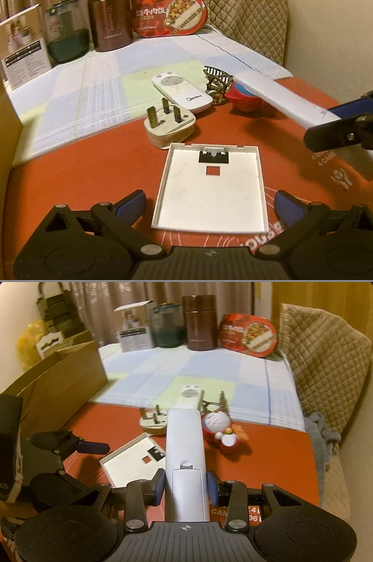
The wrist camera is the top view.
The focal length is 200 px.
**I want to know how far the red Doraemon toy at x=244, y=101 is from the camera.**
226 mm.

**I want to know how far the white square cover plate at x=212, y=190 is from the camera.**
168 mm.

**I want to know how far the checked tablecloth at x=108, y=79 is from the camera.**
312 mm.

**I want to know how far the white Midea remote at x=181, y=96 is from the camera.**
244 mm.

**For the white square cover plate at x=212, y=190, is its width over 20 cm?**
no

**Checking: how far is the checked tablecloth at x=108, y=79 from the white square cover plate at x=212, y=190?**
roughly 278 mm

